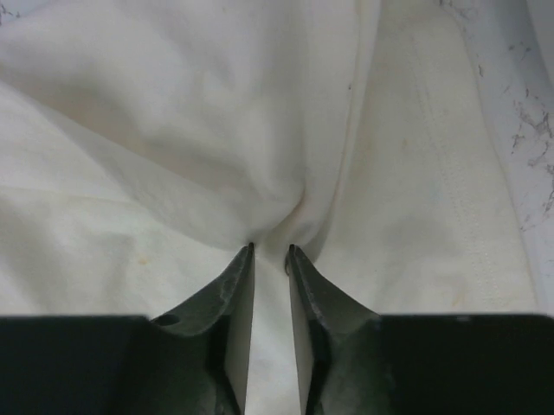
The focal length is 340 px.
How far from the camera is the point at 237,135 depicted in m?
0.143

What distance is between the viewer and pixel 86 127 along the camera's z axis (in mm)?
145

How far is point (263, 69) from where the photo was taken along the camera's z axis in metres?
0.133

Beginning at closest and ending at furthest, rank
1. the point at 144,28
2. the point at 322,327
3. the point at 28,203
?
1. the point at 322,327
2. the point at 144,28
3. the point at 28,203

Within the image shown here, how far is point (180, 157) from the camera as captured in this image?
5.81 inches

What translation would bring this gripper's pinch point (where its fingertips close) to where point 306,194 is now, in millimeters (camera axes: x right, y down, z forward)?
(16, -27, 0)

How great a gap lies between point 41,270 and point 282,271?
12.6 cm

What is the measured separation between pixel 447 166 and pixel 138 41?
0.452 feet

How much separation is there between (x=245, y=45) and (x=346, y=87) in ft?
0.141

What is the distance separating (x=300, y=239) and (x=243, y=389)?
67mm

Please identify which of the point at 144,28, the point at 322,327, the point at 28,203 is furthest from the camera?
the point at 28,203

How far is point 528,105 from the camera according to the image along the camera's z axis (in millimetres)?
136

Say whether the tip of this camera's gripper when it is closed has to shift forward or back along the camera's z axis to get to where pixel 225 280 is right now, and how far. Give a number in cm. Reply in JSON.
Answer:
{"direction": "back", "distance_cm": 4.4}

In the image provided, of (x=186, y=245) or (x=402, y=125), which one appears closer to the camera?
(x=402, y=125)

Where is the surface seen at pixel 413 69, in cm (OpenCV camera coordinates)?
(5.5, -5.6, 13.4)

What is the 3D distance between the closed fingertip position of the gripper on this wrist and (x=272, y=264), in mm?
16

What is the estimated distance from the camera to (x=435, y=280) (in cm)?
16.5

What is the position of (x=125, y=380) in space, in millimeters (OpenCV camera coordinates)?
(-16, 18, 36)

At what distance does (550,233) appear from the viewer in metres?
0.153

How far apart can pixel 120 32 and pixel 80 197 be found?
2.97 inches

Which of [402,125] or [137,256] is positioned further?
[137,256]

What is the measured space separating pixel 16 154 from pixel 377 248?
0.558 ft

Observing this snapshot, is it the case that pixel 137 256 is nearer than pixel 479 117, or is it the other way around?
pixel 479 117

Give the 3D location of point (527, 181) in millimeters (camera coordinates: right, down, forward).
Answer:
(110, -12, 146)

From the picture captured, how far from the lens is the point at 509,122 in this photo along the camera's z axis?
139mm

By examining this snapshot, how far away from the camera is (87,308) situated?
0.591 ft

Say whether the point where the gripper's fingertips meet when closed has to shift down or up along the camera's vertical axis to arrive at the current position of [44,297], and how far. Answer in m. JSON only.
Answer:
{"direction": "down", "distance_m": 0.027}
